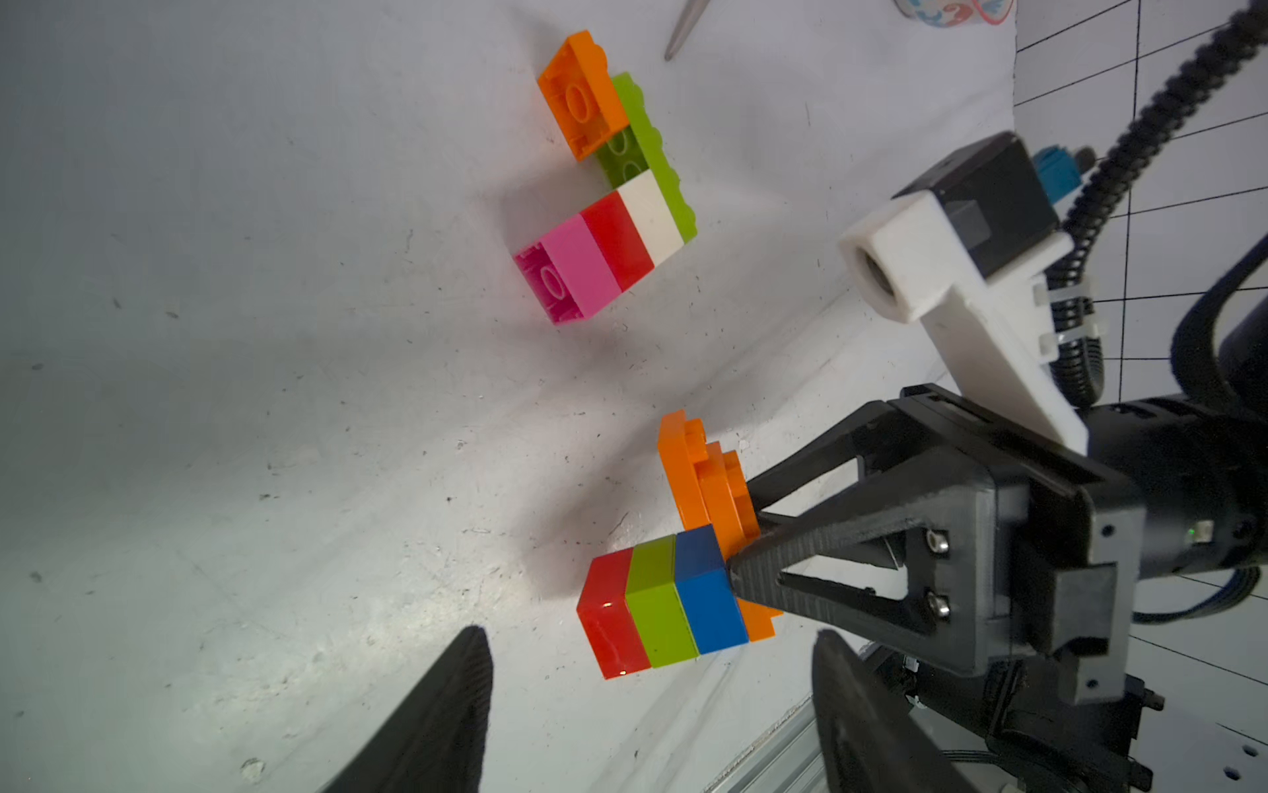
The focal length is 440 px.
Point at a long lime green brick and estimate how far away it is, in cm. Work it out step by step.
Location: (654, 601)
Endpoints: (629, 608), (679, 598)
Size in the image = √((679 − 629)² + (608 − 598)²) = 51 px
Real size ≈ 1.8 cm
Depth = focal length × real size ÷ size in the image = 440 × 1.8 ÷ 51 = 15.5 cm
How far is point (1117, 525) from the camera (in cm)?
11.0
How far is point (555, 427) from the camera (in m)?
0.194
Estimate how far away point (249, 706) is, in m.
0.139
